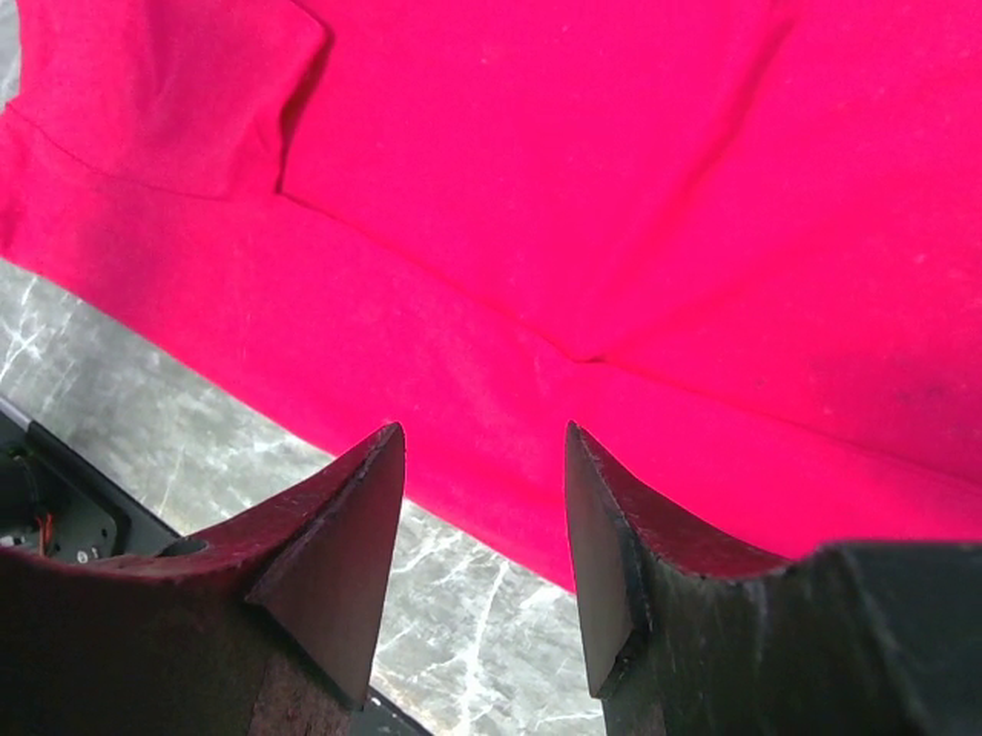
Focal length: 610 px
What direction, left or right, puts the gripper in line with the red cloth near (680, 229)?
right

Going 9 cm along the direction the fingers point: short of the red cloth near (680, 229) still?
yes

